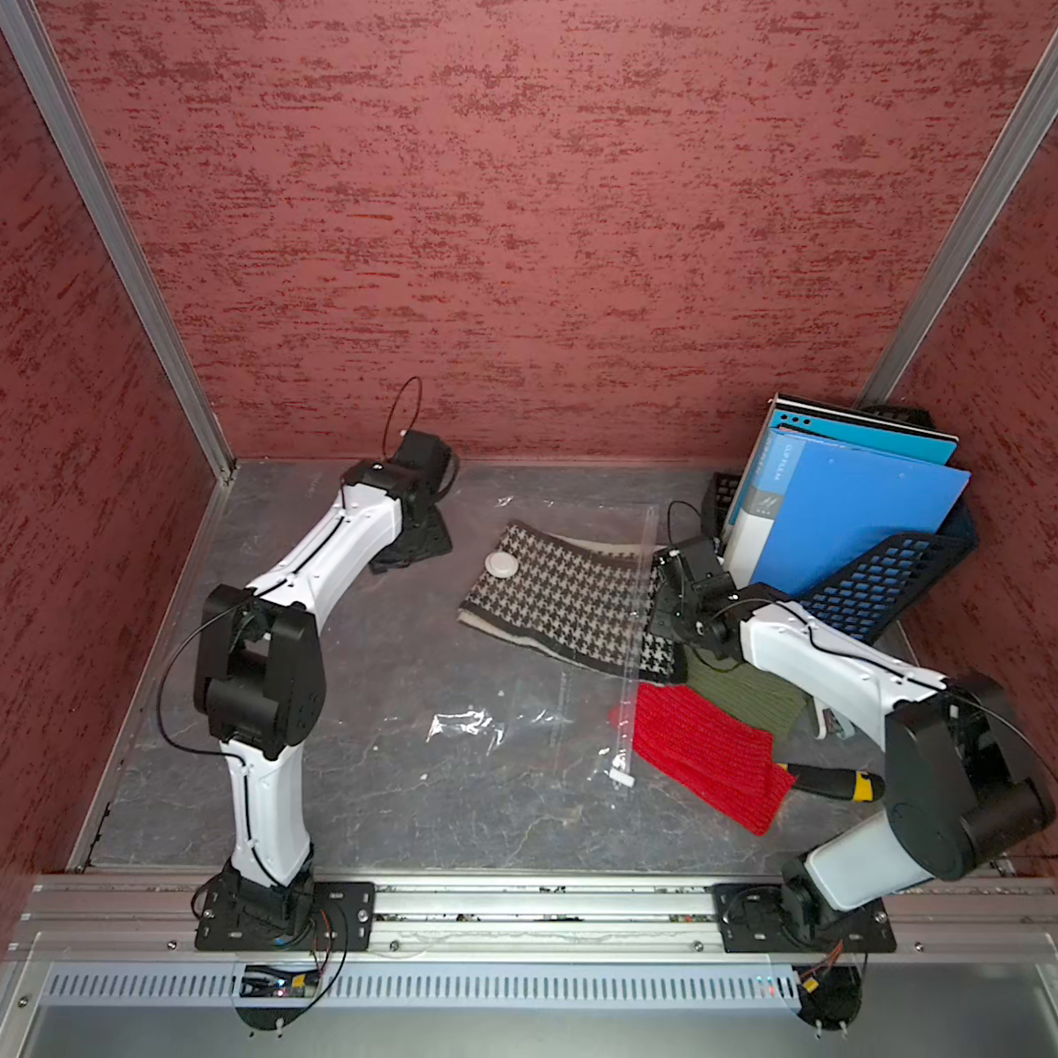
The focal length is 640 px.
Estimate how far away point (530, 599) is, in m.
1.019
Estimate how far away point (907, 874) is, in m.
0.529
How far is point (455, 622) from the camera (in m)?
1.003
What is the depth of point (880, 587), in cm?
87.6
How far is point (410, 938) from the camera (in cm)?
74.3
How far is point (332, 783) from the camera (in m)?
0.859
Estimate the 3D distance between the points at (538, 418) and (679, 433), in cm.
27.1
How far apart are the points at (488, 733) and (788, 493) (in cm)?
53.3
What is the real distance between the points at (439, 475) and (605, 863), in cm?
52.6
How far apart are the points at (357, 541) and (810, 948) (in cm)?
68.5
